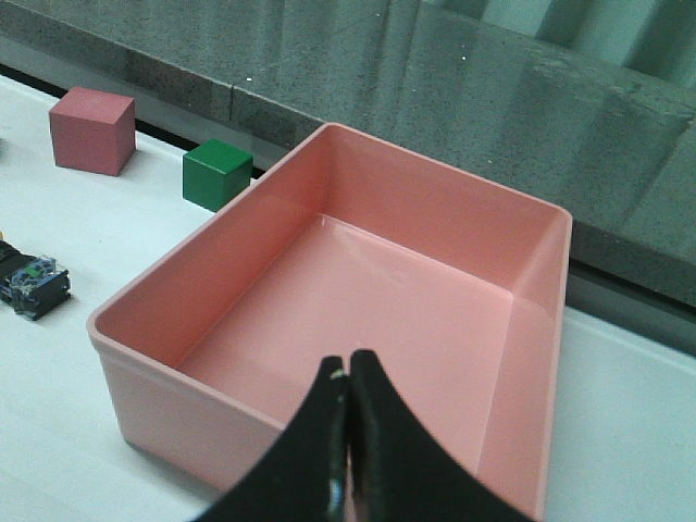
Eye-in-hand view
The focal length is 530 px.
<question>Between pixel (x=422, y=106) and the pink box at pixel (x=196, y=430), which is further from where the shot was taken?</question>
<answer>Pixel (x=422, y=106) is the farther one.</answer>
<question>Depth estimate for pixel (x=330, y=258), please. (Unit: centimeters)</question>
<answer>Close to 50.2 cm.</answer>
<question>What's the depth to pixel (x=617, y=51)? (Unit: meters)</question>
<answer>Depth: 0.871 m.</answer>
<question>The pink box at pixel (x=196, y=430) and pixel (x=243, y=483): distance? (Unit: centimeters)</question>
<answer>Close to 22.2 cm.</answer>
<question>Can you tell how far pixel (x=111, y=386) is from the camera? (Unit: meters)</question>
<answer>Approximately 0.282 m.</answer>
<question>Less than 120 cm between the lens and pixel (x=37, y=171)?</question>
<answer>Yes.</answer>
